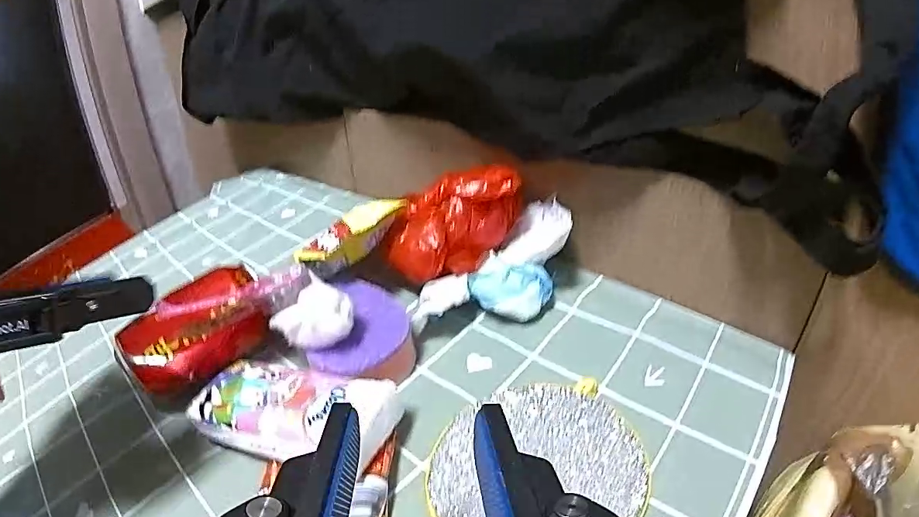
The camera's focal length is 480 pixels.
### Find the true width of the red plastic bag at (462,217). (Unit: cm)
approximately 9.7 centimetres

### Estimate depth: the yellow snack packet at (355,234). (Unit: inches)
approximately 12.1 inches

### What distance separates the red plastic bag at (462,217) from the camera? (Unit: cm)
approximately 31.3 centimetres

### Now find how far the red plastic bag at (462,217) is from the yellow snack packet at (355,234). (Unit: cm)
approximately 7.2 centimetres

